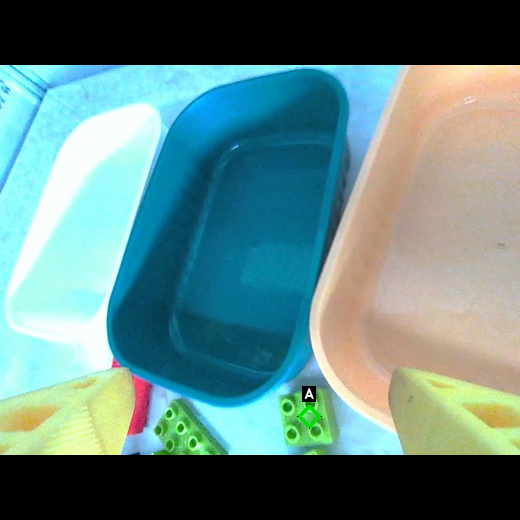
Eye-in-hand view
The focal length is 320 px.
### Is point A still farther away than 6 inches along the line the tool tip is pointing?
No.

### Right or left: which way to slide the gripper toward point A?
Right.

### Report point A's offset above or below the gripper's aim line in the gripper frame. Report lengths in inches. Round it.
4 inches down.

